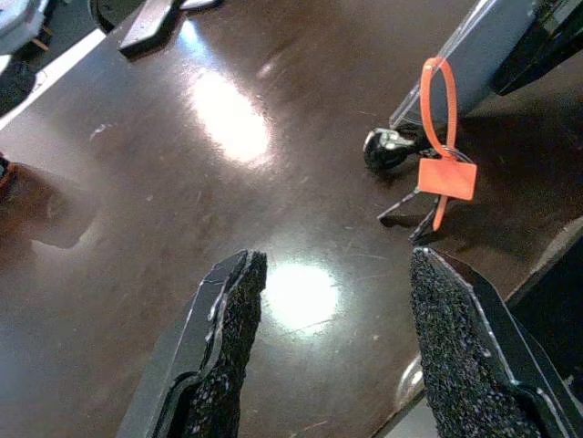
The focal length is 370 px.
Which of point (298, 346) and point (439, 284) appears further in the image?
point (298, 346)

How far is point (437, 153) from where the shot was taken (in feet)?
0.582

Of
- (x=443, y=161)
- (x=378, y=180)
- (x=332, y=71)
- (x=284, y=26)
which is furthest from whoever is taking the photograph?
(x=284, y=26)

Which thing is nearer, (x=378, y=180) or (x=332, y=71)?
(x=378, y=180)

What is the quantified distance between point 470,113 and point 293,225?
11.7cm

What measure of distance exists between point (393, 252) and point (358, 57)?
157mm

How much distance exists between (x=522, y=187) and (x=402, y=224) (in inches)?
2.20

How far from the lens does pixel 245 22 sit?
396 millimetres

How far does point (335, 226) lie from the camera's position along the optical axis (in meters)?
0.206

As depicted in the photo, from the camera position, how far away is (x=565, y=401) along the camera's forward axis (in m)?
0.064

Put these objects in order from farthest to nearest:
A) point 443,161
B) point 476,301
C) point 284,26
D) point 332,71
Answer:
point 284,26
point 332,71
point 443,161
point 476,301

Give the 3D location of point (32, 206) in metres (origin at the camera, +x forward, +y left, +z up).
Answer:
(0.396, 0.275, 0.014)

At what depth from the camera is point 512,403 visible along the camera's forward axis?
0.065m

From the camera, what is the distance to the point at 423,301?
10.3 cm

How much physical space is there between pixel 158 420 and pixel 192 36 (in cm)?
46.1

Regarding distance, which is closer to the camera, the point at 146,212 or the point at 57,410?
the point at 57,410

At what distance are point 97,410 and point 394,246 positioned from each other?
18.5 cm

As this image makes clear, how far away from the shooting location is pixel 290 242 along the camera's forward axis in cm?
21.7

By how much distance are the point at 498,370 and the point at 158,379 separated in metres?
0.061

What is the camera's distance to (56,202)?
376 millimetres

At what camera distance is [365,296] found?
17.9 cm

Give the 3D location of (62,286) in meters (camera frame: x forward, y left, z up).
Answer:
(0.291, 0.179, -0.052)

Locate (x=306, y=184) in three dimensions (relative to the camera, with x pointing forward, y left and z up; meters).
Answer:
(0.230, -0.008, 0.021)
